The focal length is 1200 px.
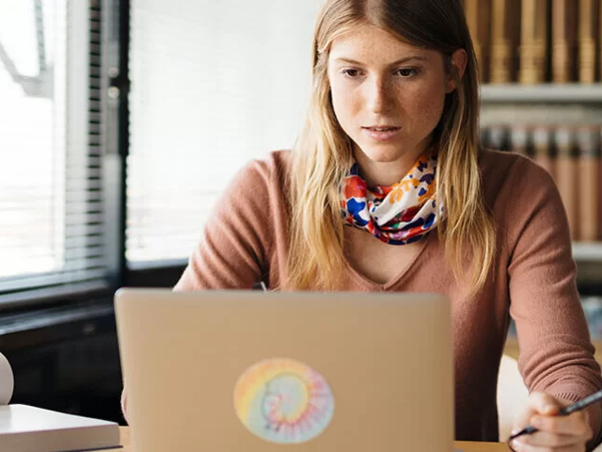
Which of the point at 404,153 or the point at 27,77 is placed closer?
the point at 404,153

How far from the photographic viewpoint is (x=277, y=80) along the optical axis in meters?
3.15

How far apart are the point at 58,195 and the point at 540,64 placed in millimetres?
1480

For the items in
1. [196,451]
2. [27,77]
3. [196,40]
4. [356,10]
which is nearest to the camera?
[196,451]

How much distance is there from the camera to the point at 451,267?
168 centimetres

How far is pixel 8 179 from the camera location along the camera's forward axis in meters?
2.36

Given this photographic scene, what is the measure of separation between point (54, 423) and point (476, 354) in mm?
637

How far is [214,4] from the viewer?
9.49 feet

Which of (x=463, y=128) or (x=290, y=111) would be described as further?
(x=290, y=111)

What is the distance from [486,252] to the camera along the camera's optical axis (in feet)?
5.37

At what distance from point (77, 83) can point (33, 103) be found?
16cm

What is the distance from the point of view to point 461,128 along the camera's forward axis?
65.6 inches

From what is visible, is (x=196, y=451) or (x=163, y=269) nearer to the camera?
(x=196, y=451)

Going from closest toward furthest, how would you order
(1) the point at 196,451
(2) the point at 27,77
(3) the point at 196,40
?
(1) the point at 196,451 → (2) the point at 27,77 → (3) the point at 196,40

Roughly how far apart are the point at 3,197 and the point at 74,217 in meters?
0.26

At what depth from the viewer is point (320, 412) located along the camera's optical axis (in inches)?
41.2

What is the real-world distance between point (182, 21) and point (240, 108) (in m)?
0.33

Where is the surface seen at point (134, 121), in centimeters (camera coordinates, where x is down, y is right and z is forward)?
(-23, -37, 269)

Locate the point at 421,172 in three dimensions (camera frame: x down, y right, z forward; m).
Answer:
(-0.07, 0.17, 1.66)

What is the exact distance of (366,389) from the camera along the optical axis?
1.04m

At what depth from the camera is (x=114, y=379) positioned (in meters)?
2.54

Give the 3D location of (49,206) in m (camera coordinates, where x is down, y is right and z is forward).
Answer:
(-0.04, -0.51, 2.49)

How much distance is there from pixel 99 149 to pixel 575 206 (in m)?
1.42
